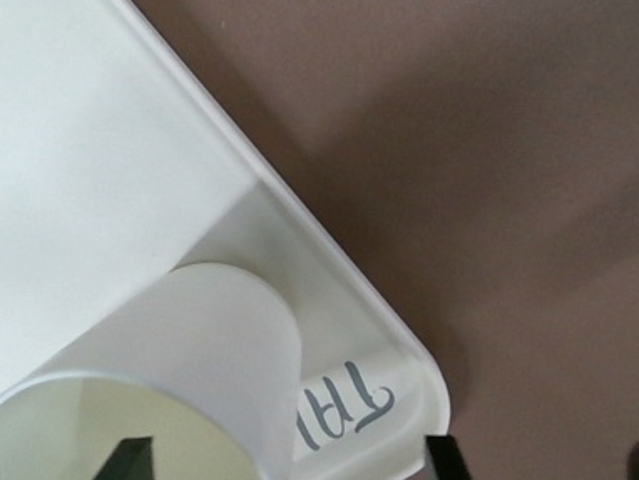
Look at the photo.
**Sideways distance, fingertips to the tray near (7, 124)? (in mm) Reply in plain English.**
To line the gripper up with the tray near (7, 124), it needs to move 93 millimeters left.

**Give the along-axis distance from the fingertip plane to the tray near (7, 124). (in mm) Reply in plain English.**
Depth-wise, along the approach, the tray near (7, 124) lies in front of the fingers by 57 millimeters.

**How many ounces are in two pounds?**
32 ounces

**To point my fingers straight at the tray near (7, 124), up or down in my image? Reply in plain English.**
In this camera frame, the fingers aim at the tray near (7, 124) once they move up.

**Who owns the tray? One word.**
Unknown

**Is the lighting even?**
No, there are soft shadows across the brown surface and part of the tray.

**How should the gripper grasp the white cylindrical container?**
Grip it gently by its rim or sides and keep it steady while lifting.

